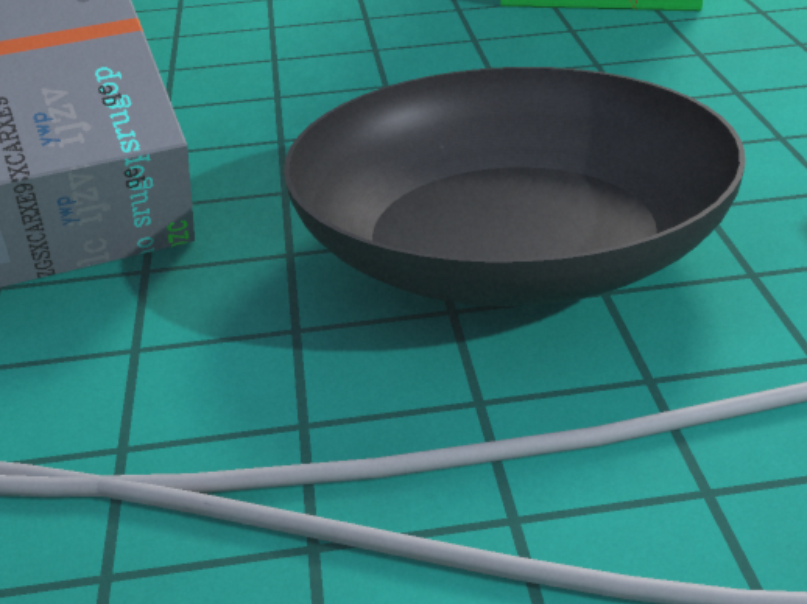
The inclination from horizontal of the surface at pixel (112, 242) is 64°.
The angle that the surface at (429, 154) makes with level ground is 35°.
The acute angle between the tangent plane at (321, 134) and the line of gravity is 11°.
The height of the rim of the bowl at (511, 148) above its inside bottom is 1.9 centimetres.
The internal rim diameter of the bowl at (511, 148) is 9.4 centimetres.
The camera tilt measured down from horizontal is 32°.
